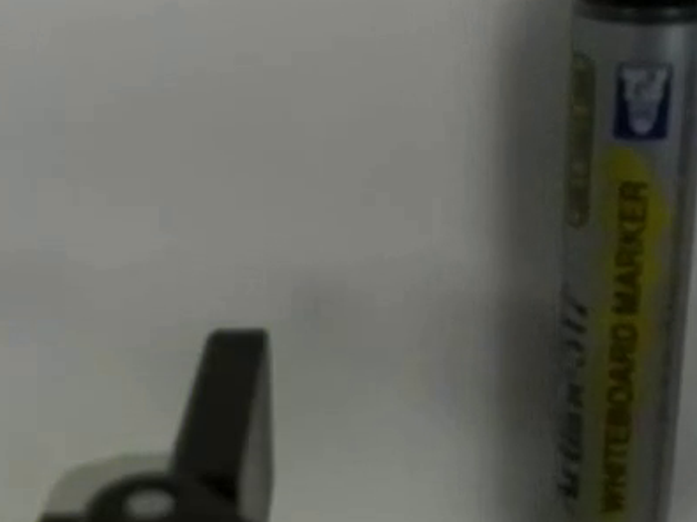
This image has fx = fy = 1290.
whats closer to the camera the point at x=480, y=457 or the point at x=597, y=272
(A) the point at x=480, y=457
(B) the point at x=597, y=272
B
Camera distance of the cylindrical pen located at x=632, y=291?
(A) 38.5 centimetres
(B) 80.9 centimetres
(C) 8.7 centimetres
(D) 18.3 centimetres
D
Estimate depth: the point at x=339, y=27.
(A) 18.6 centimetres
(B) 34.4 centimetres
A
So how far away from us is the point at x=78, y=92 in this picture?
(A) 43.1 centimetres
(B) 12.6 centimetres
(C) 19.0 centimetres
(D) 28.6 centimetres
C
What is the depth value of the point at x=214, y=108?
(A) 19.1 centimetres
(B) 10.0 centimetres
A
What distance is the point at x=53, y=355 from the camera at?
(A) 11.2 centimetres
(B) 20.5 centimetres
B
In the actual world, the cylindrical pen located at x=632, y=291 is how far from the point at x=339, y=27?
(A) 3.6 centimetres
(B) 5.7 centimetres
B
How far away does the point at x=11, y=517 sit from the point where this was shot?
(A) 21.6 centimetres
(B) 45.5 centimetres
A
